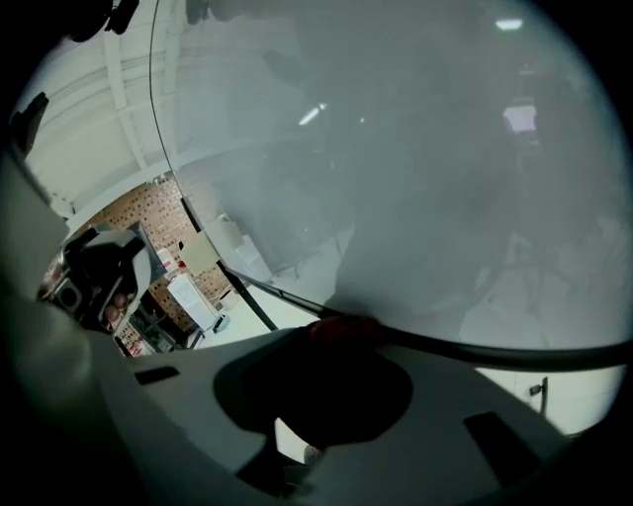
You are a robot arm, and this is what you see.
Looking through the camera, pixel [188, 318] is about 1.82 metres away.
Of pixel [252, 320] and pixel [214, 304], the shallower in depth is pixel [252, 320].
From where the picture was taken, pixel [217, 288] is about 2.23 metres away.
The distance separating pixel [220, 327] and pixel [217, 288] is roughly 0.85 metres.
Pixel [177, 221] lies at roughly 1.83 metres from the camera.
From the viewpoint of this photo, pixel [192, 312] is 1.64 metres away.
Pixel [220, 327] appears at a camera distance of 1.60 metres.
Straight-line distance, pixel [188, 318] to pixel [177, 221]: 1.54 metres.
